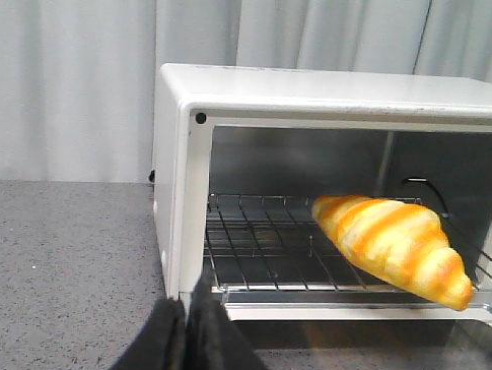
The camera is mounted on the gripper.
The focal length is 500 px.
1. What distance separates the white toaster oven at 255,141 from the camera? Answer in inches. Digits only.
23.9
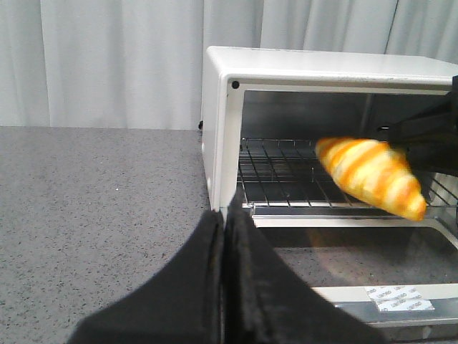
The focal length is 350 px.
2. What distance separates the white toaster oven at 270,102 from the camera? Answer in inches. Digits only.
23.9
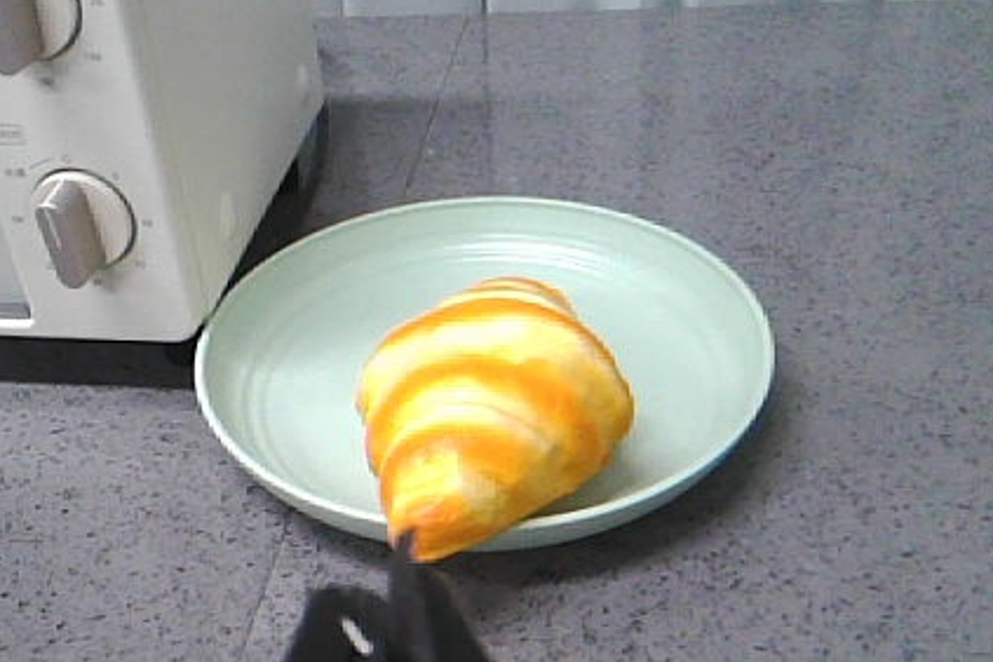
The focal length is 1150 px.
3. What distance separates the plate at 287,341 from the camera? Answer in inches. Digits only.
17.1
